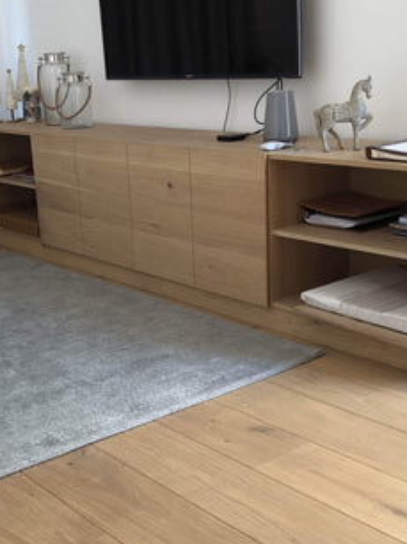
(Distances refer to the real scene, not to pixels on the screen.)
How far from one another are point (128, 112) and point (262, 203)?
147cm

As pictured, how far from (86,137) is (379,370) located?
1711mm

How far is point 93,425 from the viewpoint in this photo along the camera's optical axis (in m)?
2.36

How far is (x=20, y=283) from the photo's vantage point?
151 inches

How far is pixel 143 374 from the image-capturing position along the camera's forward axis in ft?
8.91

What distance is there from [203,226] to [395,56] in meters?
0.87

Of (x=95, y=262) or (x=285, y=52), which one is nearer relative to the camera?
(x=285, y=52)

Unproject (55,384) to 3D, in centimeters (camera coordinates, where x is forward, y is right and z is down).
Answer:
(265, -46, 35)

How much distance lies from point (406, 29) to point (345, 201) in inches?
23.0

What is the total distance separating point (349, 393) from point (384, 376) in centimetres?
18

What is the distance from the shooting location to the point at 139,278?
3.64m

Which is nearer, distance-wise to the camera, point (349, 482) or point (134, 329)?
point (349, 482)

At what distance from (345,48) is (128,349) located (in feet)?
4.25

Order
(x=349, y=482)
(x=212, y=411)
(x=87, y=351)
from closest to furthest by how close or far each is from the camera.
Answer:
1. (x=349, y=482)
2. (x=212, y=411)
3. (x=87, y=351)

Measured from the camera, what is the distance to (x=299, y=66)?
318cm

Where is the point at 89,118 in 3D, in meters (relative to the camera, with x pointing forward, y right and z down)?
(4.19, -0.55, -0.74)

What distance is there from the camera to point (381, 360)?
2.75 meters

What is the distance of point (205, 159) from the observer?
3135 millimetres

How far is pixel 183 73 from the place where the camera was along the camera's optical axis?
363 centimetres

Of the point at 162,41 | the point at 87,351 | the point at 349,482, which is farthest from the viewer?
the point at 162,41

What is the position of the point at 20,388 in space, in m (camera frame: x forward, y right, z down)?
(2.62, -0.56, 0.36)

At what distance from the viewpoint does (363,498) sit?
1.96 meters

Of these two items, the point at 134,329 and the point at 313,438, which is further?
the point at 134,329
